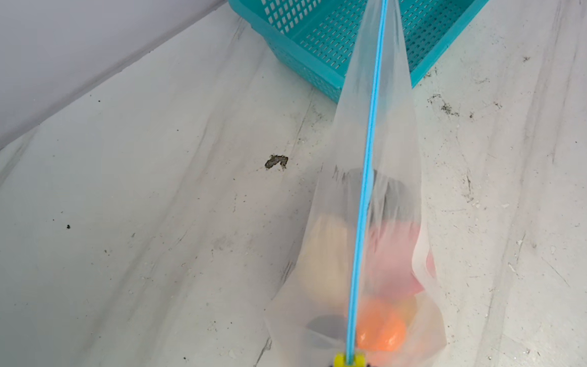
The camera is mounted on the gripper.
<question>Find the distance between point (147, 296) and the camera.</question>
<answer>Point (147, 296) sits about 0.434 m away.</answer>
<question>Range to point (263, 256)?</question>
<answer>0.429 m.</answer>
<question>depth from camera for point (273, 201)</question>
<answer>It's 0.455 m away.</answer>
